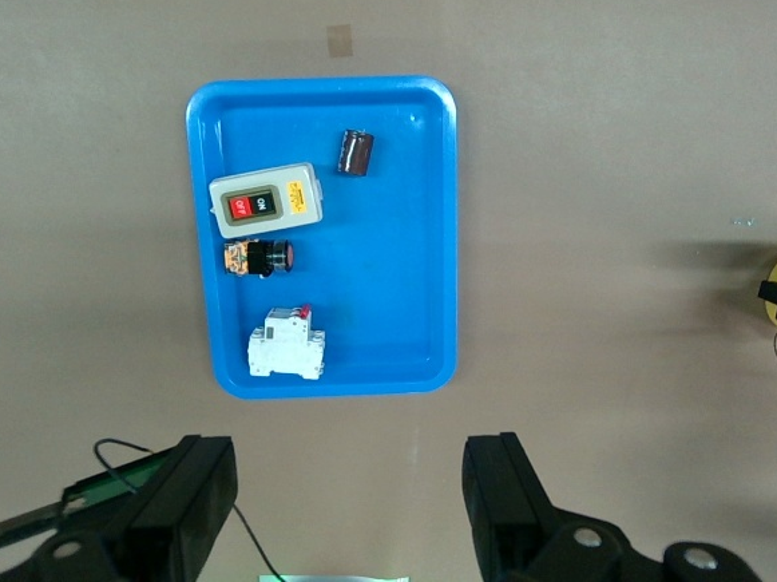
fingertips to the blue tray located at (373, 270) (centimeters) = 40.9
